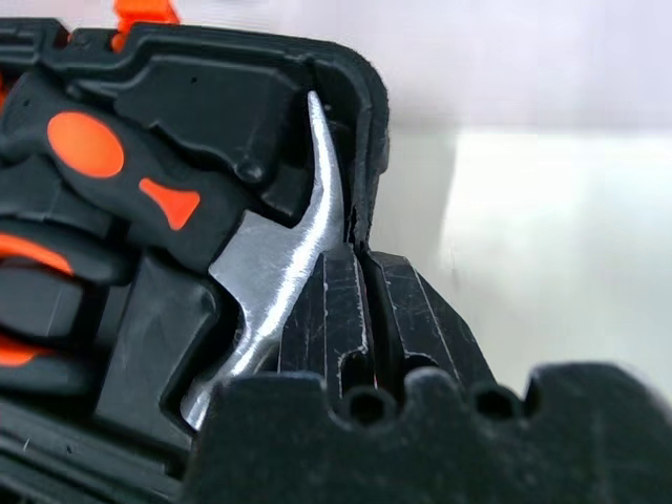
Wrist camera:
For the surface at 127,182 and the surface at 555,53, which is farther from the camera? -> surface at 555,53
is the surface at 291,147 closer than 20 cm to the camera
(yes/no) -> yes
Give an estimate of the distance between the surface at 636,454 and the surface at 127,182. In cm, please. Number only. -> 14.0
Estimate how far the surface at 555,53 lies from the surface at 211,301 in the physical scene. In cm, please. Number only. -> 16.4
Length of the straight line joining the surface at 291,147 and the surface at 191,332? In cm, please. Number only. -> 6.8
